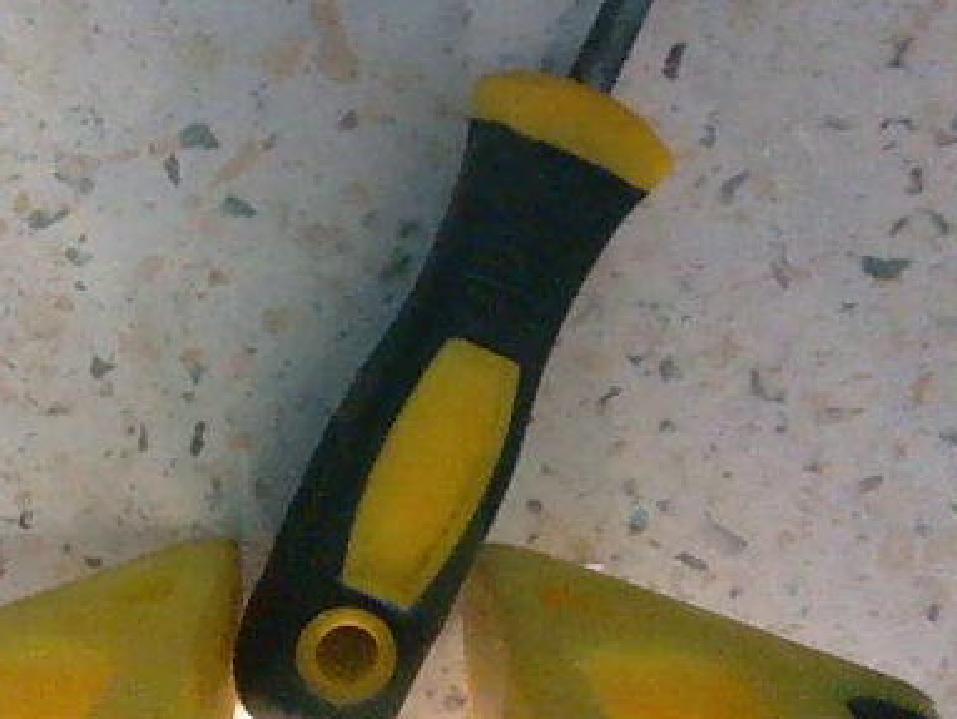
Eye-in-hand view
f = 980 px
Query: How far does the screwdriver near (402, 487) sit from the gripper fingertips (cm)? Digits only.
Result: 2.0
